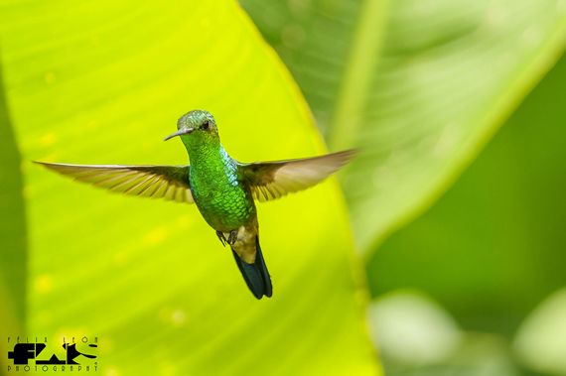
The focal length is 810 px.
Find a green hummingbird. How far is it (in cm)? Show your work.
Position in the image: (215, 188)
Edges: (43, 164), (329, 176)
Span in the image = √((329 - 43)² + (176 - 164)²) = 286 px
Actual span ≈ 9.3 cm
Distance = focal length · actual span / span in the image = 810 · 9.3 / 286 = 26.3 cm
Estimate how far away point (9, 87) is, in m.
0.260
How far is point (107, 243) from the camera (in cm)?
28.2
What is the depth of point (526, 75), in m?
0.372
